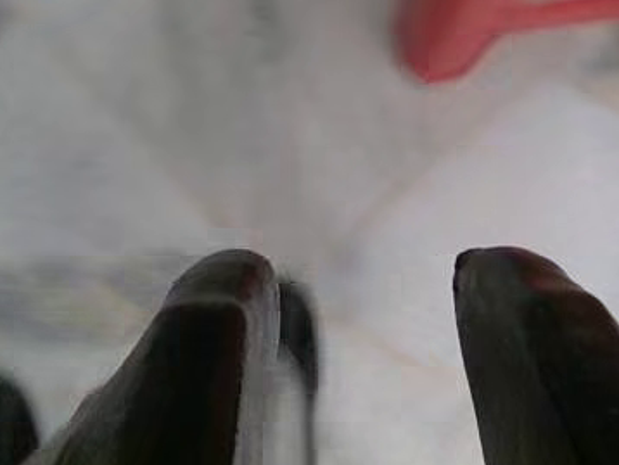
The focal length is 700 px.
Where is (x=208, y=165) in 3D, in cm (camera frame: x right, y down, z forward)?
(-9.5, -6.3, 65.0)

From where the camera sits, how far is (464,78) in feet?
2.108

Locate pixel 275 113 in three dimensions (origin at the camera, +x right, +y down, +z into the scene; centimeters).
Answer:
(-3.2, -11.1, 64.9)

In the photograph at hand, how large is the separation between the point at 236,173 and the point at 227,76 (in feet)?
0.301

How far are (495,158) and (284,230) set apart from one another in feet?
0.681

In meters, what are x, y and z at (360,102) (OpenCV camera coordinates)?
(0.047, -0.121, 0.645)

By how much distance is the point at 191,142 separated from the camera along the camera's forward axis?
651 mm

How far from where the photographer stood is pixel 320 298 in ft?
2.112

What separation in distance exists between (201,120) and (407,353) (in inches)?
11.37

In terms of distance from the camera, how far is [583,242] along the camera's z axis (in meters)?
0.635

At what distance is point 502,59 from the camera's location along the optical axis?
64.1cm

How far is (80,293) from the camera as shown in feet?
2.141

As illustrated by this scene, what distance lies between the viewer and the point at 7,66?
666mm

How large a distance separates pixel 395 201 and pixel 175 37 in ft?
0.848

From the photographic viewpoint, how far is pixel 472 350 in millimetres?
98

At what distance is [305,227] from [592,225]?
268 mm

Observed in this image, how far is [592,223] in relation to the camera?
635 mm

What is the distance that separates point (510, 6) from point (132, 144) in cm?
35.8
